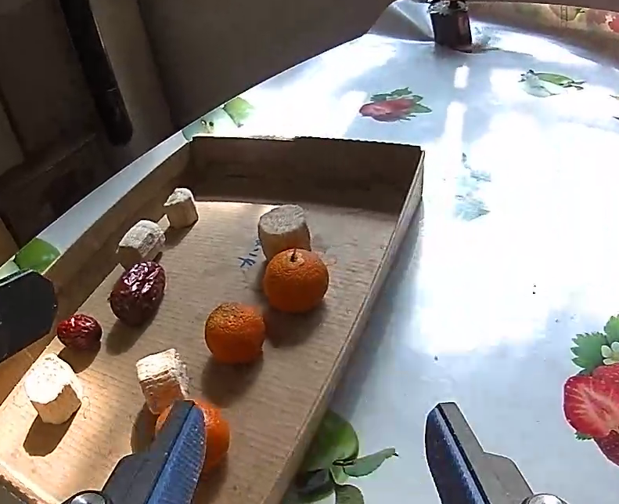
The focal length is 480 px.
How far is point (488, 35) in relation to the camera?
625mm

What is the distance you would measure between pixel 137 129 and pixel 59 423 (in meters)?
1.843

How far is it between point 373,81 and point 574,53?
29.7 centimetres

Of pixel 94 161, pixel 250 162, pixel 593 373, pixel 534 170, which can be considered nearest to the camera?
pixel 593 373

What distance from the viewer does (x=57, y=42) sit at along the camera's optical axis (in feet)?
5.295

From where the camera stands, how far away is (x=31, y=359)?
0.266 meters

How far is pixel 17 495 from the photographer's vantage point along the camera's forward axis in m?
0.154

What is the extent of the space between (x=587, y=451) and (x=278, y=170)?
0.944ft

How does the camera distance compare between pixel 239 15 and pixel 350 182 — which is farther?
pixel 239 15

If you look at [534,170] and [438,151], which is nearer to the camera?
[534,170]

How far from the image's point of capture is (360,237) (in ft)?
1.005

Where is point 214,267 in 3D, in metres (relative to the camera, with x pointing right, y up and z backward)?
(-0.061, -0.010, -0.304)

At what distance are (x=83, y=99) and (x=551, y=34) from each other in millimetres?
1794

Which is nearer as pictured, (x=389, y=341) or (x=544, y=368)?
(x=544, y=368)

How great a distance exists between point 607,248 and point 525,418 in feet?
0.456

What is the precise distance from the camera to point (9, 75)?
1.539 meters

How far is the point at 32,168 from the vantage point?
137.3 cm

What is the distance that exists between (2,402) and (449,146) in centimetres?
38.4

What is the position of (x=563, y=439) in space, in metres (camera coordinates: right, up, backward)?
(0.111, -0.080, -0.178)

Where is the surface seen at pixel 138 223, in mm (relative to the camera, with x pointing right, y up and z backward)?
(-119, 21, -320)

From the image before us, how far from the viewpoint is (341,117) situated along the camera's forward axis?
0.467 m

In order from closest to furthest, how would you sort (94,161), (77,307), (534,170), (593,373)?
(593,373), (77,307), (534,170), (94,161)

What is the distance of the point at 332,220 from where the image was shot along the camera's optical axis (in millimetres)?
324
